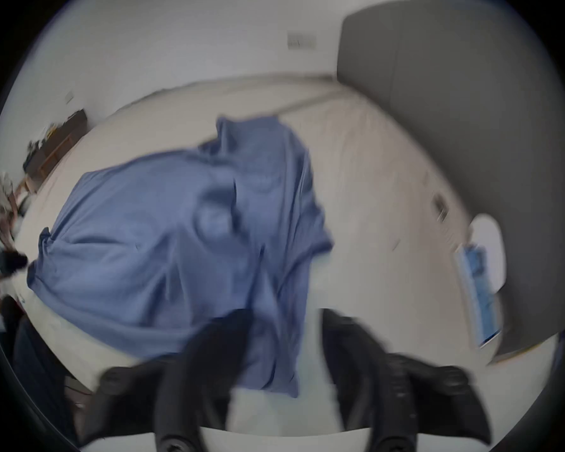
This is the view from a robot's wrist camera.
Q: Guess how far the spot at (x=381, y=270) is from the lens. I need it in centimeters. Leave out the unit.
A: 19.0
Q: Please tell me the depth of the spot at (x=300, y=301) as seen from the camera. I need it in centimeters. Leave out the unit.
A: 16.9
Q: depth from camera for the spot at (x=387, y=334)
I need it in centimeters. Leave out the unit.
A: 14.9
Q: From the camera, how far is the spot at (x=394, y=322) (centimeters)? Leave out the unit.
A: 15.5
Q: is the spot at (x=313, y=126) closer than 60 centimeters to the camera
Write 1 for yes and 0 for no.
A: 1
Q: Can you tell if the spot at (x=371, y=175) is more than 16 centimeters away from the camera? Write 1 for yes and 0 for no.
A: 1
